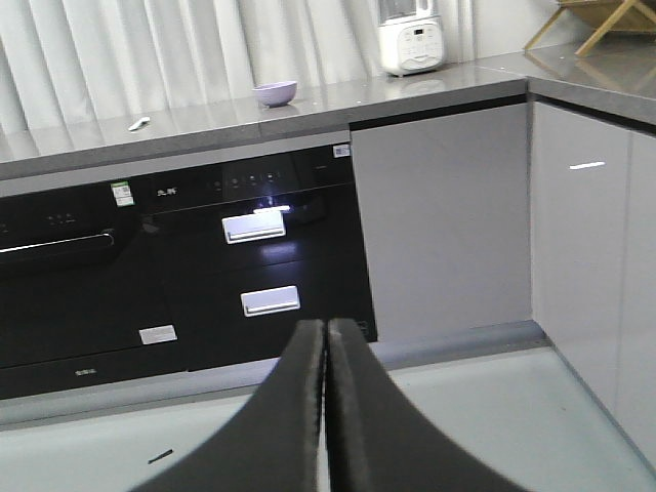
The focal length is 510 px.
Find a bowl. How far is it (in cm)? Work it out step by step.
Position in the image: (274, 94)
Edges: (256, 97), (295, 91)
Span in pixels = sqrt((295 - 256)**2 + (97 - 91)**2) = 39 px
True span ~ 11.5 cm
Depth = focal length * true span / span in pixels = 510 * 11.5 / 39 = 150.4 cm
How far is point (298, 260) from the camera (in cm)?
144.1
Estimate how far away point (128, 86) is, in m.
1.863
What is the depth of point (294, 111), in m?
1.347
